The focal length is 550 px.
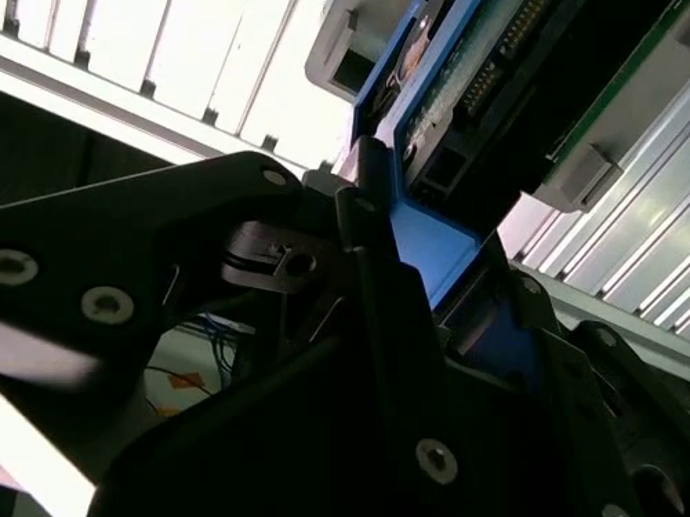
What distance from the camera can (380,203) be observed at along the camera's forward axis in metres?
0.122

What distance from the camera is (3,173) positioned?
50.62 inches

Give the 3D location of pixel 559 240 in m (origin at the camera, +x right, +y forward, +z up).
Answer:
(0.157, 0.391, 0.013)

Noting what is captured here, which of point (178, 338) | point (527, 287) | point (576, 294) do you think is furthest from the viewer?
point (178, 338)

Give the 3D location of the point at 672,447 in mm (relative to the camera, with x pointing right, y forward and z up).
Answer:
(61, 98, -35)

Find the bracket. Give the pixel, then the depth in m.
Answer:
(424, 246), 0.130 m

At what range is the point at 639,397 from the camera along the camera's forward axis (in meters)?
0.106

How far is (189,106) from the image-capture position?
0.343 metres

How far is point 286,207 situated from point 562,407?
0.061m

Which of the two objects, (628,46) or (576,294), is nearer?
(628,46)

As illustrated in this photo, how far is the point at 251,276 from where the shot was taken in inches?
4.23

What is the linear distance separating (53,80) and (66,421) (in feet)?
1.089

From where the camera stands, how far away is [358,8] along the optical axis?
11.73 inches

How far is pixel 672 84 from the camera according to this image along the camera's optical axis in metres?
0.315

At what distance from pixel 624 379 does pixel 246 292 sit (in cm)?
7.9

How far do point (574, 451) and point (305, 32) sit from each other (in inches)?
11.46

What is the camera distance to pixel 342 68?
0.295 m

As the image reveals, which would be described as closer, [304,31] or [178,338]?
[304,31]
